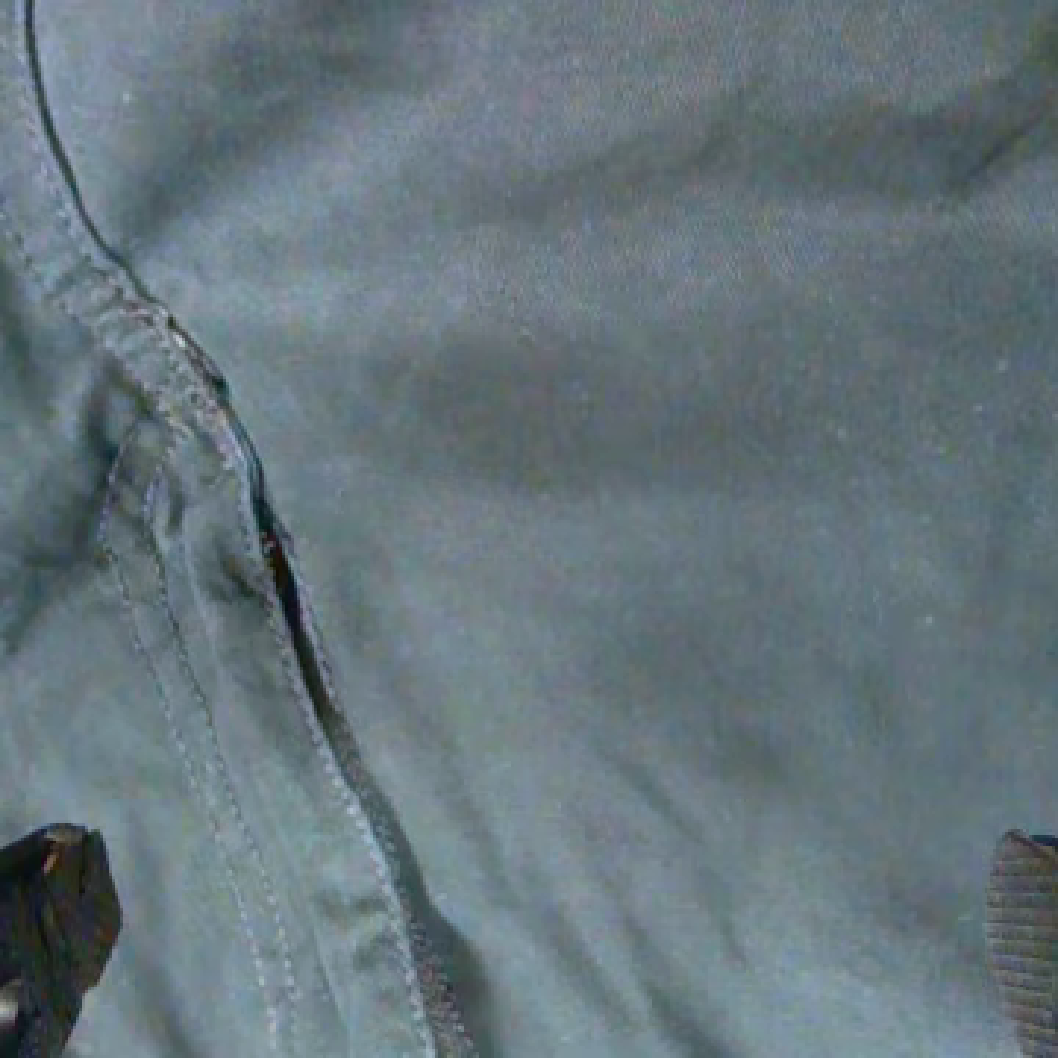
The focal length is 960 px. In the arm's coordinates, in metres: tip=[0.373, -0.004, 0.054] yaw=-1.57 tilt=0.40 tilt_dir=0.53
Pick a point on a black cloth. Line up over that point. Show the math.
Black cloth: at (553, 471)
Spot straight below the gripper: (632, 703)
Error right in the image ≈ -0.014 m
Error up in the image ≈ 0.038 m
Image right, in the arm's axes = (cos(yaw), sin(yaw)) = (cos(-1.57), sin(-1.57)) = (0.001, -1.000)
Image up, in the arm's axes = (-sin(yaw), cos(yaw)) = (1.000, 0.001)
Move = error right * image right + error up * image up = -0.014 * (0.001, -1.000) + 0.038 * (1.000, 0.001) = (0.038, 0.014) m
New position = tip + move = (0.373, -0.004) + (0.038, 0.014) = (0.411, 0.010) m
Distance to move = sqrt(0.038^2 + 0.014^2) = 0.040 m
Lined up before moving (within 0.02 m)? 0.040 >= 0.02, so no
